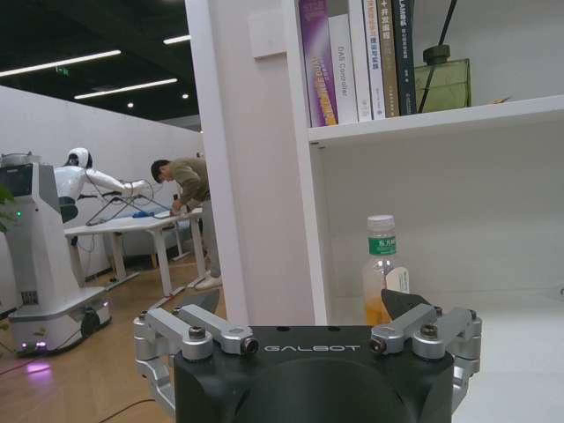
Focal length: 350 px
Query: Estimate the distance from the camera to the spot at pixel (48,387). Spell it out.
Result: One hundred ninety-four centimetres
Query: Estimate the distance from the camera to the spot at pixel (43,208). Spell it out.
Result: Two hundred twenty-eight centimetres
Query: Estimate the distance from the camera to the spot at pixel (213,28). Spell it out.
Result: Seventy-five centimetres
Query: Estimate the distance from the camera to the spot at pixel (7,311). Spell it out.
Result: Three hundred thirteen centimetres
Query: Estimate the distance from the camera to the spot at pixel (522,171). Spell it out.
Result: Sixty-seven centimetres
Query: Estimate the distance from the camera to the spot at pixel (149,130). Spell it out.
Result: Five hundred fifty-eight centimetres
